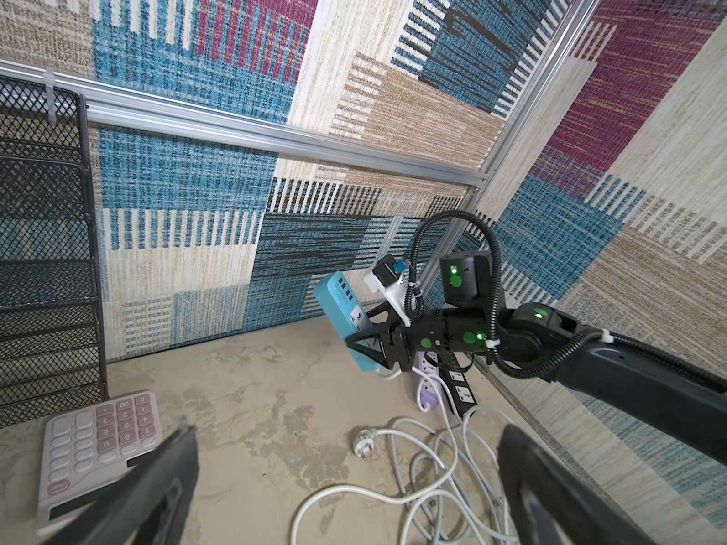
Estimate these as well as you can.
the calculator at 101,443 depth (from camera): 0.373 meters
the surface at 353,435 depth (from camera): 0.536 meters
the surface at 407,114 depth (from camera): 0.543 meters
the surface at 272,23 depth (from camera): 0.328 meters
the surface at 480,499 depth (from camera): 0.544 meters
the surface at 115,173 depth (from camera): 0.324 meters
